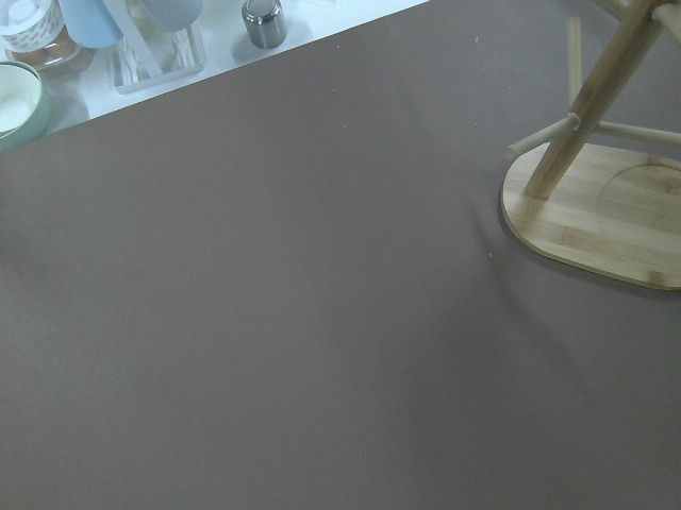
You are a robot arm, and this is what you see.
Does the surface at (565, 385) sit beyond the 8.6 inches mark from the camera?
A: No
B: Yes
B
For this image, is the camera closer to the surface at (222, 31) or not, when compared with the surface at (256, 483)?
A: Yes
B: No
B
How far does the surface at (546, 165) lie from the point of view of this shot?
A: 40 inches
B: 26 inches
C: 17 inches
C
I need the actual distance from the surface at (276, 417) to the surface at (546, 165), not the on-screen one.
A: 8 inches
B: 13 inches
B
